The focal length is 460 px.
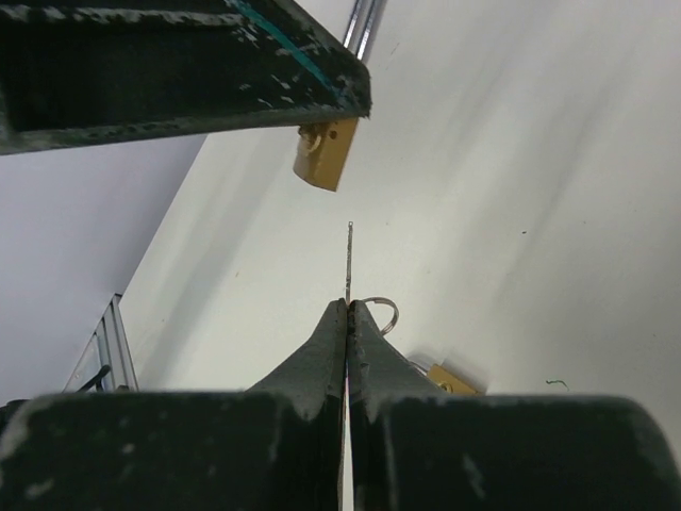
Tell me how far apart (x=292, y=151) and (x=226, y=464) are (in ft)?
1.504

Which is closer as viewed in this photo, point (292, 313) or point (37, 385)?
point (292, 313)

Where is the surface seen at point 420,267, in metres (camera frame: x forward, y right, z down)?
(0.295, 0.052, 0.008)

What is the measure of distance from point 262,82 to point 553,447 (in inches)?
3.91

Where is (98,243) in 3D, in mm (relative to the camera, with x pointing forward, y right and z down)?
(703, -365, -18)

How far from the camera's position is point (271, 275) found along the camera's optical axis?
42.2 cm

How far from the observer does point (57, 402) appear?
3.5 centimetres

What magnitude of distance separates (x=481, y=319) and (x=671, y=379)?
0.092 meters

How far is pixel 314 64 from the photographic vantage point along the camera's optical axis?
0.363 ft

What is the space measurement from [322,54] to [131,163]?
64.0 cm

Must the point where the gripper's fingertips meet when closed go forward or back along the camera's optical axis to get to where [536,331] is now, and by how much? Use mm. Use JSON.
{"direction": "forward", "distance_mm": 77}

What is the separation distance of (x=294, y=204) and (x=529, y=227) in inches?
9.45

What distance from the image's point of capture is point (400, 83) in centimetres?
37.8

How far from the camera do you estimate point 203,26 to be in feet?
0.330

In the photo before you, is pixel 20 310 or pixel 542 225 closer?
pixel 542 225

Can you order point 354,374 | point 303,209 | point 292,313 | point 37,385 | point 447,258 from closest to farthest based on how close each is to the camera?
point 354,374 → point 447,258 → point 292,313 → point 303,209 → point 37,385

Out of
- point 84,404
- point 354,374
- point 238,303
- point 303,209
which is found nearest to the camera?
point 84,404

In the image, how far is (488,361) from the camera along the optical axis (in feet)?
0.784

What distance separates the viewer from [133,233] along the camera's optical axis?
721mm

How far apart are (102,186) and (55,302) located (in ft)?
0.654

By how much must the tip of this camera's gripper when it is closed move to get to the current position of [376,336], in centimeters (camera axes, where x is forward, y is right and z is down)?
(-3.9, 0.6, 0.2)

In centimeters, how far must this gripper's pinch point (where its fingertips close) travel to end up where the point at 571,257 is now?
13.7

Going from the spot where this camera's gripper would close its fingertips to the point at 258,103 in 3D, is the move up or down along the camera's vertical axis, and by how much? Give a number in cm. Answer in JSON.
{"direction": "up", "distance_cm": 5.3}

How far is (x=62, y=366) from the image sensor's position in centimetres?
75.9

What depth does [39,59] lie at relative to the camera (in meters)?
0.090

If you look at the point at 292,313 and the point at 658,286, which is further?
the point at 292,313

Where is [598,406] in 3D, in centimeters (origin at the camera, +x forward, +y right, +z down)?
(3.3, 1.9, 1.1)
